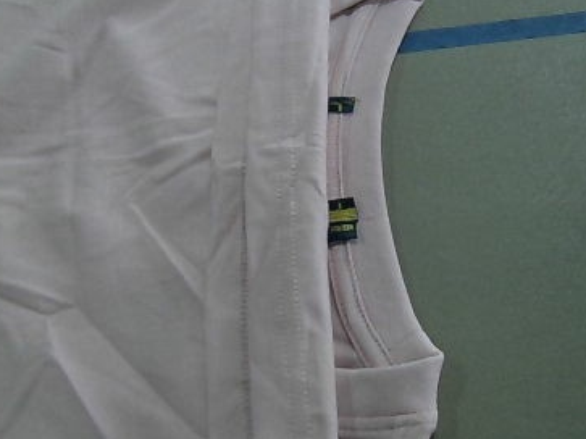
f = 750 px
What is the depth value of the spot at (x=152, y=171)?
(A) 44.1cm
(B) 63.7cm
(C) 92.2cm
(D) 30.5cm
(D)
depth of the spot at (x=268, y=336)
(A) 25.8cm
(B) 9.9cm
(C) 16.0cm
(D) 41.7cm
(A)
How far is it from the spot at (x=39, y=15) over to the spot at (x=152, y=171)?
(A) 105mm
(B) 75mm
(A)
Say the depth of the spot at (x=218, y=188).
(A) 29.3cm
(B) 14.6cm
(A)
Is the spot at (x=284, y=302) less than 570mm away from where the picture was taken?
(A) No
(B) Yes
(B)
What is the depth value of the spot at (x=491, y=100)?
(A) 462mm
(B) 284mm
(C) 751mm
(B)
